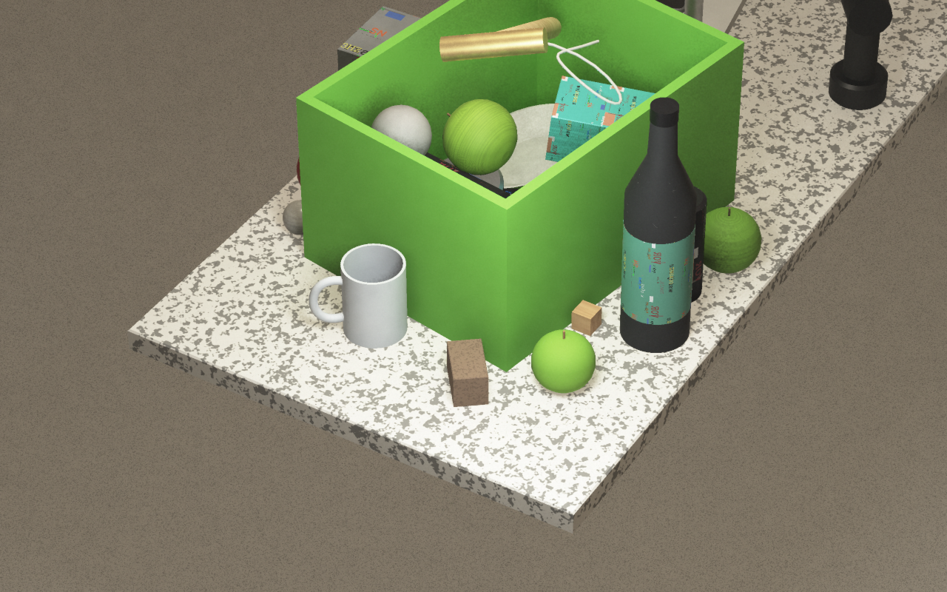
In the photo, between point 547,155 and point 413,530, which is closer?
point 547,155

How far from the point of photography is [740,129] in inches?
137.93

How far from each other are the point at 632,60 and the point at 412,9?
175.4 centimetres

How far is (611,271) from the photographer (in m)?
3.25

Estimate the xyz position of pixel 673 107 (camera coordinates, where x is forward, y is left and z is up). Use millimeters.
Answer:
(3024, -205, 193)

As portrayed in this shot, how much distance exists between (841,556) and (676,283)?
1.03 m

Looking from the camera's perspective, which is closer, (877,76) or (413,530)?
(877,76)

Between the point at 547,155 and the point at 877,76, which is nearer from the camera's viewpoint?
the point at 547,155

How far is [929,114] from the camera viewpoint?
4.85 metres

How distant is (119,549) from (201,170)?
868mm

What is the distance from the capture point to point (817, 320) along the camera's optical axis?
444.6cm

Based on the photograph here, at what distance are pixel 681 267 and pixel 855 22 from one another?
0.49 metres

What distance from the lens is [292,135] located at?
15.790ft

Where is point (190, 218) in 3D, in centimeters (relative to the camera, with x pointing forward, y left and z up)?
(464.4, 44.5, 12.2)

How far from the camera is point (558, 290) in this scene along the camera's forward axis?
10.424 feet

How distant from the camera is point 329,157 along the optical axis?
10.472ft

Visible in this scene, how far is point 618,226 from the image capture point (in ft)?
10.56
